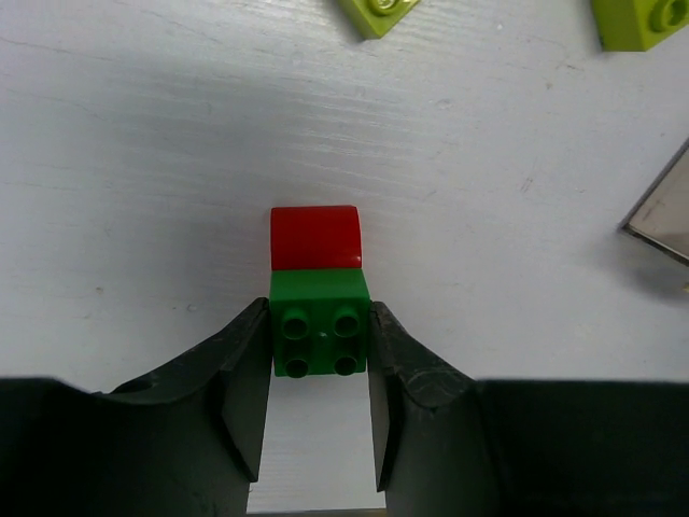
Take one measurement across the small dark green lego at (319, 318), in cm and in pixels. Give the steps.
Physical span ~ 3.5 cm
Opposite edges: (318, 269), (322, 373)
Span in pixels = sqrt((322 - 318)**2 + (373 - 269)**2) = 104 px
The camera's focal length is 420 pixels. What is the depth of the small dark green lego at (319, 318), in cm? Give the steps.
Distance = focal length * physical span / span in pixels = 420 * 3.5 / 104 = 14.1 cm
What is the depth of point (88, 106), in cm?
13.2
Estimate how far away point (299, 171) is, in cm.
15.1
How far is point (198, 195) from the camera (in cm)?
15.0
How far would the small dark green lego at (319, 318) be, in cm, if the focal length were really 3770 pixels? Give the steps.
Distance = focal length * physical span / span in pixels = 3770 * 3.5 / 104 = 126.9 cm
